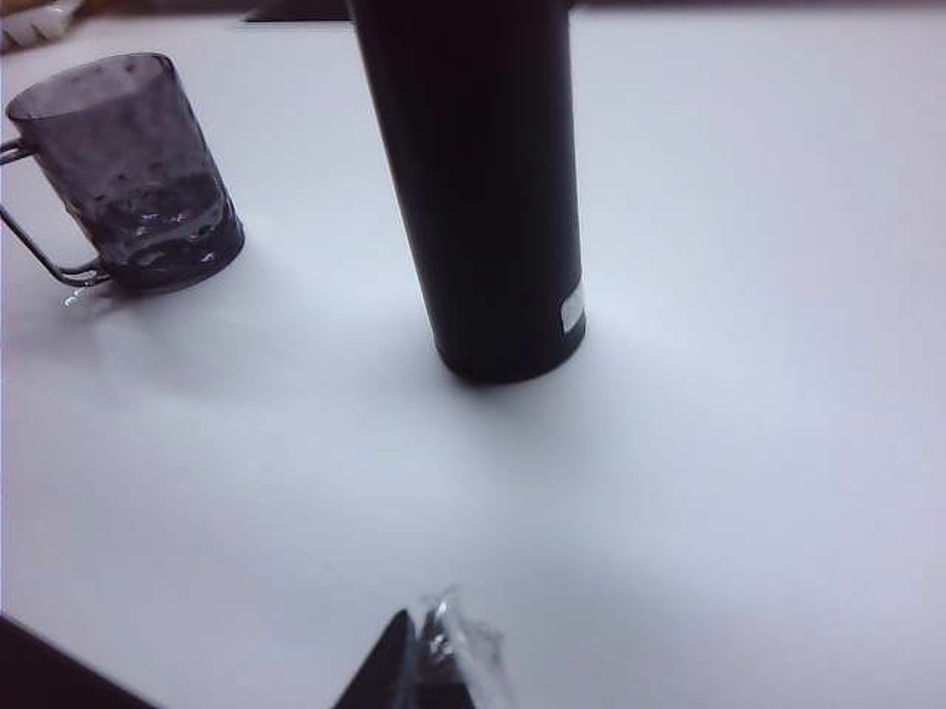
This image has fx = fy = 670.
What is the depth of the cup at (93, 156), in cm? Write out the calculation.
Real size ≈ 11.9 cm
Edges: (58, 75), (152, 293)
Apparent size = √((152 − 58)² + (293 − 75)²) = 237 px
Distance from the camera = focal length × real size / apparent size = 670 × 11.9 / 237 = 33.6 cm
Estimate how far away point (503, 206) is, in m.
0.217
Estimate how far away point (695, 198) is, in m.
0.344
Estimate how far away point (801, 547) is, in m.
0.199
